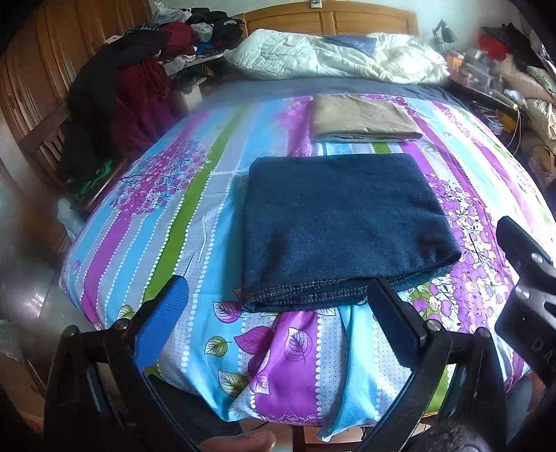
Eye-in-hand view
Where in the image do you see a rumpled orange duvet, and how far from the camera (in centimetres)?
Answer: No rumpled orange duvet in view, so I can't say.
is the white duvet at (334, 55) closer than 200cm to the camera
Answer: yes
